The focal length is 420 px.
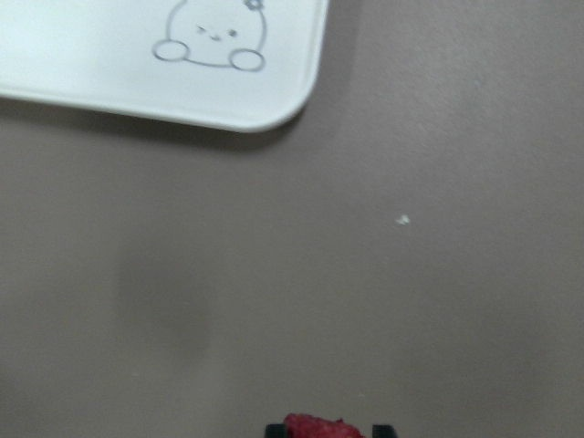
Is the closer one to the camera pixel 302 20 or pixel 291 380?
pixel 291 380

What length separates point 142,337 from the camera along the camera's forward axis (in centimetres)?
20.5

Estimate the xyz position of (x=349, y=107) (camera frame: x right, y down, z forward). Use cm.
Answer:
(2.9, -5.7, 21.7)

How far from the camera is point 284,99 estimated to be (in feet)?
0.713

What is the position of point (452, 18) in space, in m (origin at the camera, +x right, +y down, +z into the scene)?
(0.083, -0.104, 0.221)

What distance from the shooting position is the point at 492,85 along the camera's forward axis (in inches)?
8.42

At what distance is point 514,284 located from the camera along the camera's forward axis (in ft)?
0.649

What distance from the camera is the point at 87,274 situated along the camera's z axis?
211mm

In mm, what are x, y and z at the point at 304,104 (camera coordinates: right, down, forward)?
(6, -59, 218)

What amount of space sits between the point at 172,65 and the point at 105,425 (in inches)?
7.21

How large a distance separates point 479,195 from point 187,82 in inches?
6.28

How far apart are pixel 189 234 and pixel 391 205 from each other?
0.332 feet

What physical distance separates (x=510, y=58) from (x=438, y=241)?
0.336 ft

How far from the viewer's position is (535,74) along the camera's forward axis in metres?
0.213

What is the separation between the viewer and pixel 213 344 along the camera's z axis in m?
0.202

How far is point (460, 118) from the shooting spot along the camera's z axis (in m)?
0.212

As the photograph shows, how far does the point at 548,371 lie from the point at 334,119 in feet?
0.508

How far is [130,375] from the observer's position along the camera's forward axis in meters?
0.202

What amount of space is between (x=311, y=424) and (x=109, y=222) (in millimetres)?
138

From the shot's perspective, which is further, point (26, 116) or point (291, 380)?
point (26, 116)
